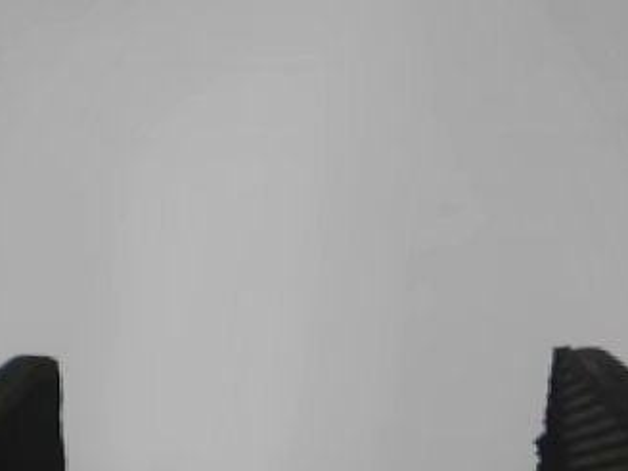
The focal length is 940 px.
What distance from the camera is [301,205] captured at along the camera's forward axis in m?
0.429

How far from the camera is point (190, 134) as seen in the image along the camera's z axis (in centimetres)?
45.2

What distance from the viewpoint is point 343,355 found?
384mm

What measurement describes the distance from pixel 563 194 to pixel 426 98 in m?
0.085

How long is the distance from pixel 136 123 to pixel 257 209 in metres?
0.079

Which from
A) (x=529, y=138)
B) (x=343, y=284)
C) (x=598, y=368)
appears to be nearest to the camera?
(x=598, y=368)

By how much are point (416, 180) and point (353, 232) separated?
0.141 feet

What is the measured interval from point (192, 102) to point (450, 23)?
146 millimetres

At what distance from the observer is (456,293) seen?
402 millimetres

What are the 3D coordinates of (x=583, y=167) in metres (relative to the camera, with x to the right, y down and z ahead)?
(0.127, -0.032, 0.444)

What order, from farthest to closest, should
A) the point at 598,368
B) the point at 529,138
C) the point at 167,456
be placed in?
1. the point at 529,138
2. the point at 167,456
3. the point at 598,368

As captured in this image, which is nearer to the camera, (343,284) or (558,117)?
(343,284)

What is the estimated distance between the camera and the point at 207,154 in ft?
1.459

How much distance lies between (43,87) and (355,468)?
248 millimetres

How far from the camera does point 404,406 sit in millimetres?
371

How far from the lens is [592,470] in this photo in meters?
0.104

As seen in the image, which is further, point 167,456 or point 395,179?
point 395,179

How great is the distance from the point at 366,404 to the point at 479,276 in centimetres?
7.9

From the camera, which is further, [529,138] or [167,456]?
[529,138]

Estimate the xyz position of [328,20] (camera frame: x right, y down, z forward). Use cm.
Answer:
(0.8, -11.5, 50.1)

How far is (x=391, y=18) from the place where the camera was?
50.3 cm

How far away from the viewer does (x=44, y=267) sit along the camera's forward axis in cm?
40.6

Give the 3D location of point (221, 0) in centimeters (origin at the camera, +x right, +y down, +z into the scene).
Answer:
(-5.0, -12.7, 50.8)
